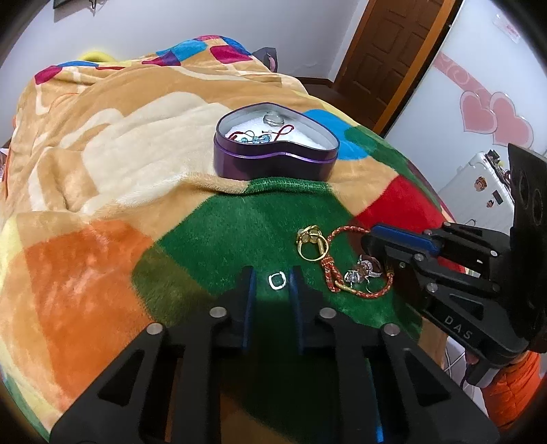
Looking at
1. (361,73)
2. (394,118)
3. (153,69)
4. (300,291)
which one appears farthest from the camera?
(361,73)

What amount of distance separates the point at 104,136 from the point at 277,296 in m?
0.23

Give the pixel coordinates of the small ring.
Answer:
(275, 281)

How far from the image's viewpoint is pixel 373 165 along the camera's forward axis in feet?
0.67

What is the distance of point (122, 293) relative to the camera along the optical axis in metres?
0.08

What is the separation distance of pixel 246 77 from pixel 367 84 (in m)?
1.68

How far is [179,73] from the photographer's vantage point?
22.7 centimetres

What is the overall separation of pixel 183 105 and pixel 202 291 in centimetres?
21.5

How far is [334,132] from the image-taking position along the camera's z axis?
233 mm

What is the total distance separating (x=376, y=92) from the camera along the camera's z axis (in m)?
1.43

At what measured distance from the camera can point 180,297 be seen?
0.10 metres

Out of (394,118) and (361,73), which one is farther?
(361,73)

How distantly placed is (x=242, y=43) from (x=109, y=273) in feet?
5.31

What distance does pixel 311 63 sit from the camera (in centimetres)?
153.9

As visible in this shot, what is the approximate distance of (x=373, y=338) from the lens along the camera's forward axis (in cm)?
6.3

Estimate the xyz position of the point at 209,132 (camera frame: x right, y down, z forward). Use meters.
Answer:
(-0.065, -0.089, 0.192)

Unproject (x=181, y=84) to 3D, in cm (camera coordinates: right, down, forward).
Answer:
(-12.2, -17.8, 21.5)
